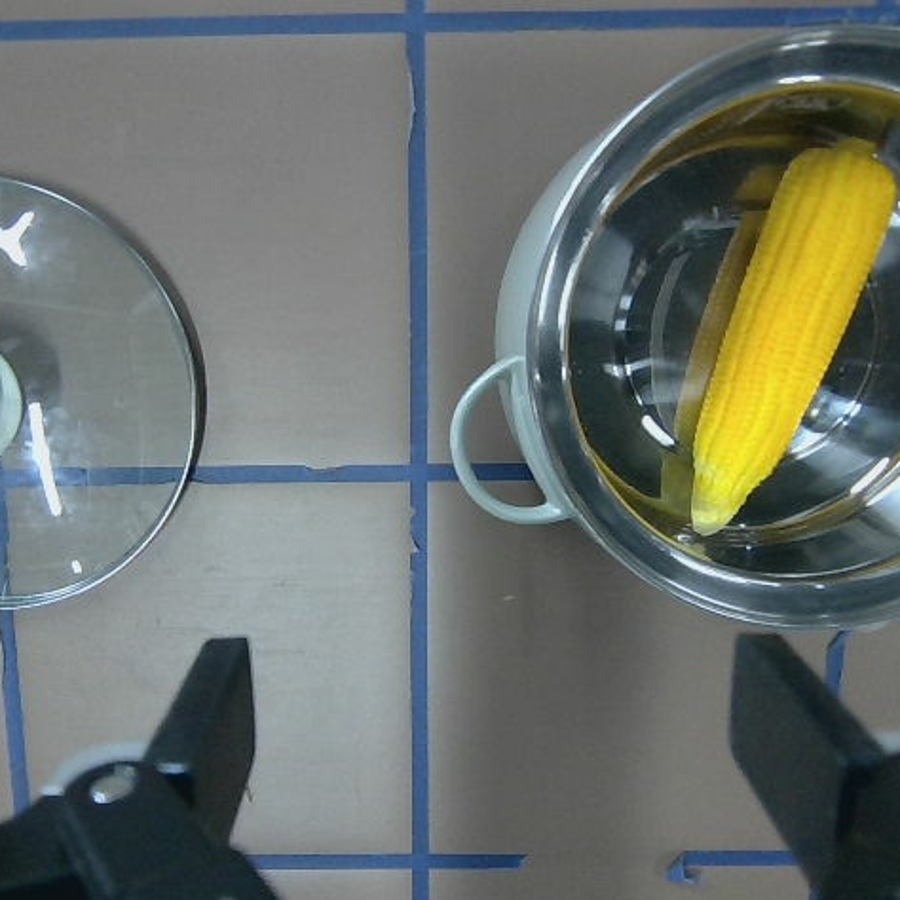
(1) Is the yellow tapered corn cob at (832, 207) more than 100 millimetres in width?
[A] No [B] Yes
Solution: [A]
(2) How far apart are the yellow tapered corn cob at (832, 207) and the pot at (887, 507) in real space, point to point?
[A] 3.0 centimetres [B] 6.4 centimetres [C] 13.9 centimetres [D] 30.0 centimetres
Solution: [C]
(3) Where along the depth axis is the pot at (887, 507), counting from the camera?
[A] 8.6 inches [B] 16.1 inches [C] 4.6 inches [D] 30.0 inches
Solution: [B]
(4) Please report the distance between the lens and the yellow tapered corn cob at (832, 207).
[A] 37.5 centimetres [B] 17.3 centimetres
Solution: [A]
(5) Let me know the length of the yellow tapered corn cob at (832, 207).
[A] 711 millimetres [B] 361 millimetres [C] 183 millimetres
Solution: [C]
